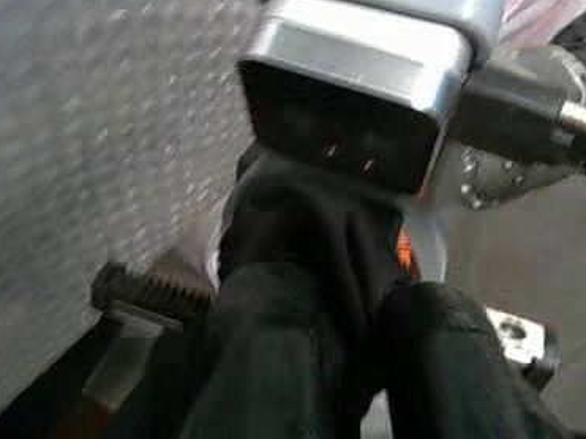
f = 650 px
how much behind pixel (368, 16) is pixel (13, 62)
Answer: 3.1 centimeters
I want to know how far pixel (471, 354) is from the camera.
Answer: 7.2 centimeters
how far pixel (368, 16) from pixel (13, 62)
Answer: 7.7 centimeters
